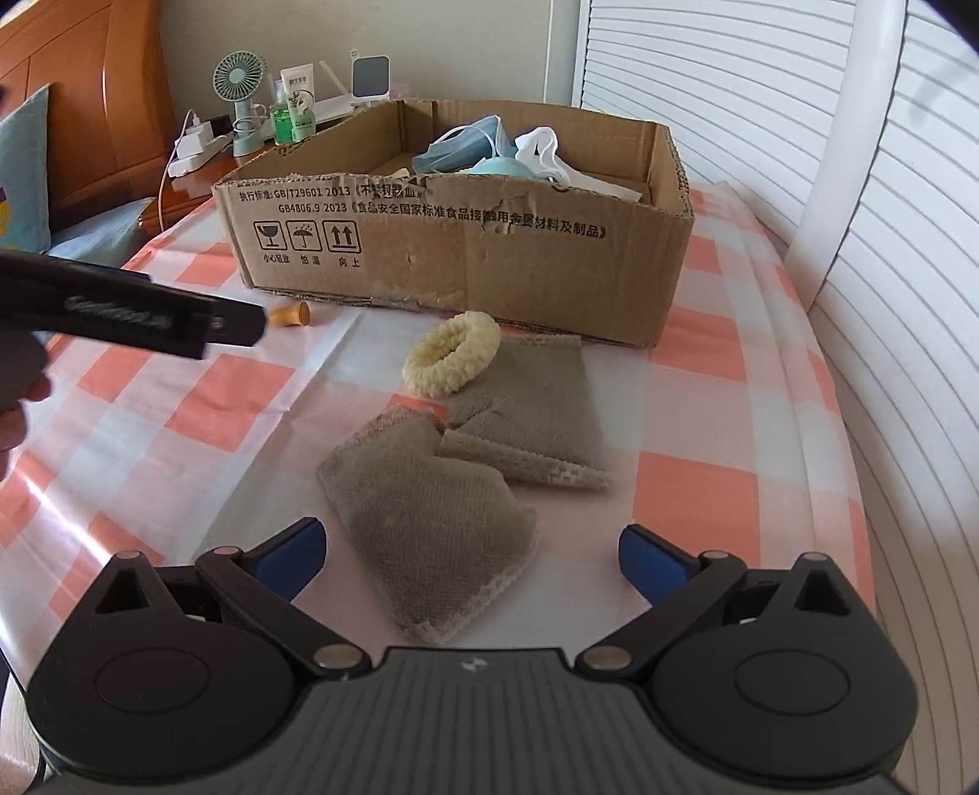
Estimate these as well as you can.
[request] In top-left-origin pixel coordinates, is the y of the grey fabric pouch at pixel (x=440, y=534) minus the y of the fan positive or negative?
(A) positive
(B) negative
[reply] (A)
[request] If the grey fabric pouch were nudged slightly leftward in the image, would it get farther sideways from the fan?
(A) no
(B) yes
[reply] (A)
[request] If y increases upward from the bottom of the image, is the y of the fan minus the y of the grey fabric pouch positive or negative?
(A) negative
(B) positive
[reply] (B)
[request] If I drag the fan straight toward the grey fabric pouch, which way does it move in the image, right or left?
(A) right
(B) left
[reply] (A)
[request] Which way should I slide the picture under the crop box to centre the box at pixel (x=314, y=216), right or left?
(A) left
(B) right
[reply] (B)
